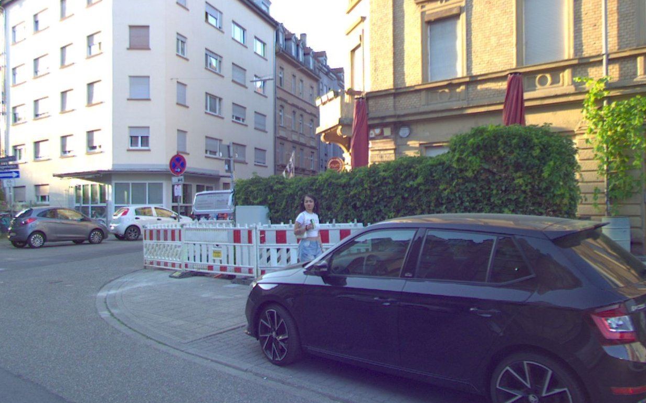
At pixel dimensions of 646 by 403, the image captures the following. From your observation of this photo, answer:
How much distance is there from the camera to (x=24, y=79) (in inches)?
1400

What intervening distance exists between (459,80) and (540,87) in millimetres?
2277

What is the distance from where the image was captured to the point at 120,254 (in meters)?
16.1

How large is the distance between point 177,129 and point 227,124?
636 cm

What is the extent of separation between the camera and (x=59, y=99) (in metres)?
32.4

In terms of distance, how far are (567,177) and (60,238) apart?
17.5 meters

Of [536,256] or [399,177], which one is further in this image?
[399,177]

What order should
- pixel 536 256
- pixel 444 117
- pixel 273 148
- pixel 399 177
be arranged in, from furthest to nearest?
pixel 273 148 → pixel 444 117 → pixel 399 177 → pixel 536 256

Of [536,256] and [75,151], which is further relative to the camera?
[75,151]

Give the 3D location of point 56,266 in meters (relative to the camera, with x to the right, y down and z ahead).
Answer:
(-6.79, 1.62, 13.03)

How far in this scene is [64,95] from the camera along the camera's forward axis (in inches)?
1267

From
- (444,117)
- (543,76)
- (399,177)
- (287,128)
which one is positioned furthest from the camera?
(287,128)

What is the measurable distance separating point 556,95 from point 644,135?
2.36 m

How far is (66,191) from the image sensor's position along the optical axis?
31671 mm

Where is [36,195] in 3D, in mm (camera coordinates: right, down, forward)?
(-19493, -421, 34616)

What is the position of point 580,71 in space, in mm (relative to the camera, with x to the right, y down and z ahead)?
(6691, -3310, 14000)

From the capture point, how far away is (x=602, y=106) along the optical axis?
13.7 meters

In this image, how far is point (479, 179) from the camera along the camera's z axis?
27.4 ft

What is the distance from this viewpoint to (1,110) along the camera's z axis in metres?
37.9

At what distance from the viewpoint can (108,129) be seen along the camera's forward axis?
28666 millimetres

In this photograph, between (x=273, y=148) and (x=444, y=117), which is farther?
(x=273, y=148)

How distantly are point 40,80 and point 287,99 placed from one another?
66.8ft

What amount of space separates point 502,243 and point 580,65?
39.8ft
